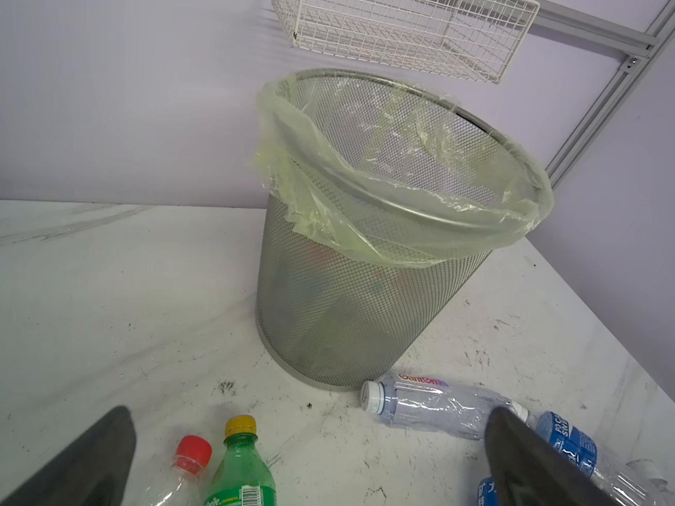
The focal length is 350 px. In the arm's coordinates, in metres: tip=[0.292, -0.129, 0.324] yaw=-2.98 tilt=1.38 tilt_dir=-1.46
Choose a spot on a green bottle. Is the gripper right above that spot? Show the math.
Green bottle: at (241, 504)
Spot straight below the gripper: below the picture
Offset right in the picture ≈ 0.005 m
Offset up in the picture ≈ 0.053 m
Picture right, in the arm's axes = (cos(yaw), sin(yaw)) = (cos(-2.98), sin(-2.98)) = (-0.987, -0.161)
Picture up, in the arm's axes = (-sin(yaw), cos(yaw)) = (0.161, -0.987)
Move = offset right × picture right + offset up × picture up = 0.005 × (-0.987, -0.161) + 0.053 × (0.161, -0.987) = (0.004, -0.053) m
New position = tip + move = (0.292, -0.129) + (0.004, -0.053) = (0.296, -0.182) m
Length of the move = √(0.004² + (-0.053)²) = 0.053 m
Lined up (within 0.02 m)? 0.053 ≥ 0.02, so no
